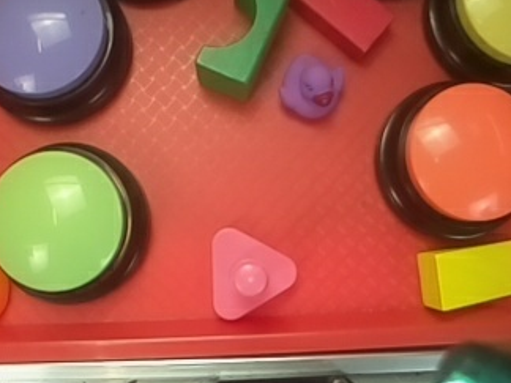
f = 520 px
What's the camera depth reading for the tiny lilac-purple rubber duck seen at (311, 87)?
A) 17 cm
B) 28 cm

B) 28 cm

Hey, how wide's the tiny lilac-purple rubber duck seen at (311, 87)?
A) 5 cm
B) 7 cm
C) 3 cm

C) 3 cm

How much distance separates the camera from the green arch block seen at (264, 32)?
A) 55 cm
B) 27 cm

B) 27 cm

Tell me the distance from the viewpoint to the purple button seen at (46, 32).
A) 49 cm
B) 27 cm
C) 160 cm
D) 89 cm

B) 27 cm

How far is the red tray seen at (188, 312) from where the picture was taken?
A) 19 cm
B) 47 cm
C) 30 cm

C) 30 cm

